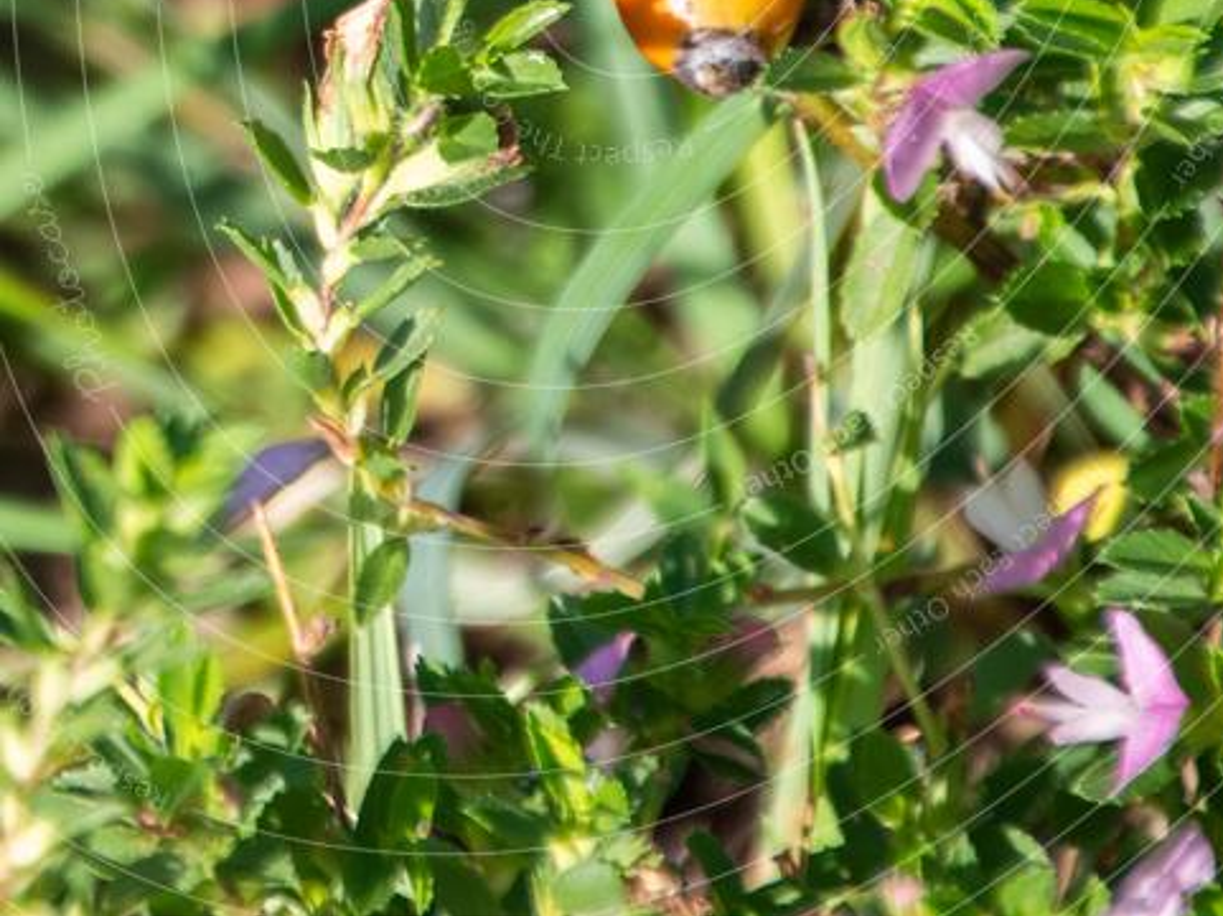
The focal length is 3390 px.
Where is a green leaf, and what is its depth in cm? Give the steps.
Pixel: (634, 250)
Endpoints: (527, 428), (746, 92)
Size in pixels = sqrt((746 - 527)**2 + (428 - 92)**2) = 401 px
True size ~ 2.8 cm
Depth = focal length * true size / size in pixels = 3390 * 2.8 / 401 = 23.7 cm
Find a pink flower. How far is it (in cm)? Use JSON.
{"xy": [1120, 703], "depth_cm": 21.1}
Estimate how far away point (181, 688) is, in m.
0.205
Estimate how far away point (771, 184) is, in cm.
23.9
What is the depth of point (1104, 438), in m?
0.236
